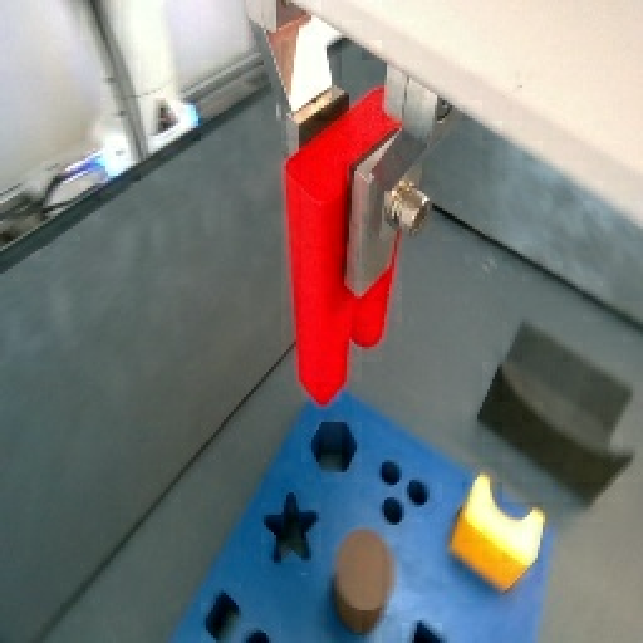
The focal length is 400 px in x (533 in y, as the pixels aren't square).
From the viewpoint of this shot, is the spot at pixel <619, 252> under 20 centimeters away? (yes/no) -> No.
Is the spot at pixel <468, 36> nearer to the camera than the spot at pixel <28, 493>, or the other way round? -> spot at pixel <468, 36>
How much is the distance from the spot at pixel <28, 493> to the spot at pixel <468, 36>? [cm] Number only. -> 40.4
